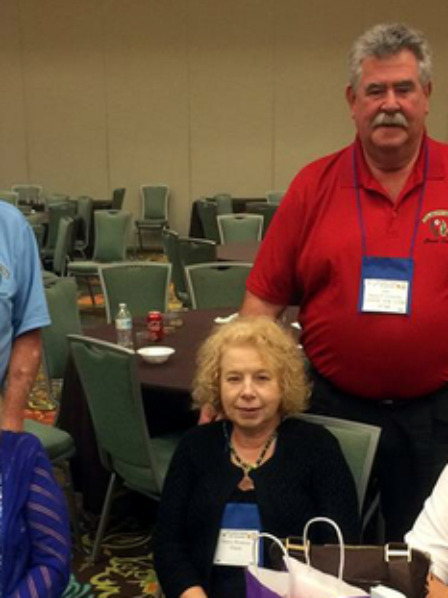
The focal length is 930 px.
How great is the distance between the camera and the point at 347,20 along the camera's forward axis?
493 inches

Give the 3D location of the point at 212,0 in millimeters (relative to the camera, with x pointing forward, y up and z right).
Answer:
(12732, 3888, -154)

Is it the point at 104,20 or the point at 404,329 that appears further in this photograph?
the point at 104,20

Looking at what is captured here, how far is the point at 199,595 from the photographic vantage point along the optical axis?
2.10 meters

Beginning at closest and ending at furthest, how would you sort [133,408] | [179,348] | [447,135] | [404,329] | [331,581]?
[331,581] < [404,329] < [133,408] < [179,348] < [447,135]

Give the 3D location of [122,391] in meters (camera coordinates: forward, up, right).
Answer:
(3.33, -0.33, -0.37)

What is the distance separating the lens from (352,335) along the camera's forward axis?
2528mm

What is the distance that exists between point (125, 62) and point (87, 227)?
3.27m

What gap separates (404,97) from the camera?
247cm

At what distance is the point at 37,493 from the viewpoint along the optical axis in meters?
2.02

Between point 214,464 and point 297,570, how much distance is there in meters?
0.98

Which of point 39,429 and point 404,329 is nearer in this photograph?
point 404,329

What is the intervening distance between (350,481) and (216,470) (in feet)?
1.10

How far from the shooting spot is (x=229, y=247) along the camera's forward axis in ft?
24.4

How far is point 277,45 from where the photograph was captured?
1276 cm

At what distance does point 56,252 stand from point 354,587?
7398 millimetres

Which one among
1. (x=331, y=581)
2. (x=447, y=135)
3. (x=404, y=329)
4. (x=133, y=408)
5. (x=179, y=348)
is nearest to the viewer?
(x=331, y=581)

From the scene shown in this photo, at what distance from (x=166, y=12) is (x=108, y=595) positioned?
34.5ft

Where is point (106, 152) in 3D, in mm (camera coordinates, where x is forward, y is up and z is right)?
(13343, 2030, -1647)

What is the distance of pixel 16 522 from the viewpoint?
6.50 feet

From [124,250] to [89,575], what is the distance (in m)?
6.04

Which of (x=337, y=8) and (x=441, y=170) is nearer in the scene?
(x=441, y=170)

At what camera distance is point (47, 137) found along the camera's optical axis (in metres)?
13.4
